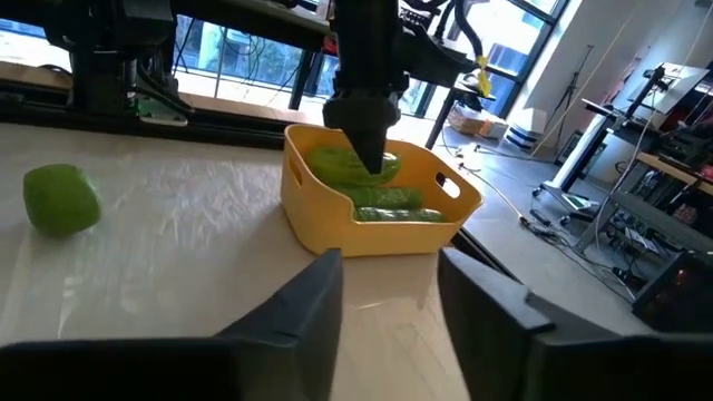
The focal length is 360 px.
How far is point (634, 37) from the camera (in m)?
4.886
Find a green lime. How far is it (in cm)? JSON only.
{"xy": [62, 207], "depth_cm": 24.7}
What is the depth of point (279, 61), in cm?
326.3
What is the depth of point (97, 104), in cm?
39.5
